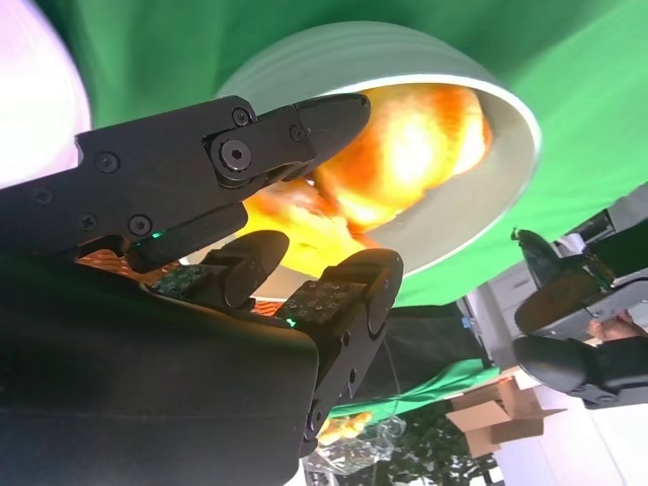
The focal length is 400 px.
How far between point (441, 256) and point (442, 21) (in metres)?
0.15

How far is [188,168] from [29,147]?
0.19 m

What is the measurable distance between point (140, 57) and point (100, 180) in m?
0.15

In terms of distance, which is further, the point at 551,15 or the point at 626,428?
the point at 626,428

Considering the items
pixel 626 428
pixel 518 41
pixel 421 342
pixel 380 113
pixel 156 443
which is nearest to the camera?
pixel 156 443

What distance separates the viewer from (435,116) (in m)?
0.18

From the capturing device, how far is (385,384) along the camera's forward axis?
1.05 metres

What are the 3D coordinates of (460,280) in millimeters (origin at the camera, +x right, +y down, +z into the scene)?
(211, 63, 636)

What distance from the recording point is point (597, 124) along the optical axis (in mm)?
356

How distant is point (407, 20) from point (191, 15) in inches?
4.59

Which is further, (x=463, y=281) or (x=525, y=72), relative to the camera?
(x=463, y=281)

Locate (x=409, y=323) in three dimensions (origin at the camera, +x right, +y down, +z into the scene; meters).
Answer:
(0.236, 0.240, 1.161)

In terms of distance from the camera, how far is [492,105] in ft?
0.64

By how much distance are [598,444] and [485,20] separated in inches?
98.88

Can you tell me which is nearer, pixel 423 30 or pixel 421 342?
pixel 423 30

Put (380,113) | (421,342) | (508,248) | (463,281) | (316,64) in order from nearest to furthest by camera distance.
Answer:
(316,64) → (380,113) → (508,248) → (463,281) → (421,342)

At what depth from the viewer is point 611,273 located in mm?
217

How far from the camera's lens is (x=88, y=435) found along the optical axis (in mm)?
63

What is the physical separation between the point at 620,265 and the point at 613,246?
0.060 feet

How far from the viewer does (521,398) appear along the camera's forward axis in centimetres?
214.9

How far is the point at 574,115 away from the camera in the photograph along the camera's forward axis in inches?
13.24

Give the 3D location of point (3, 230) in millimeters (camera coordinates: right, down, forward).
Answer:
(-62, -2, 74)

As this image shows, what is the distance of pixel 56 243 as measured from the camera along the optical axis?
80mm
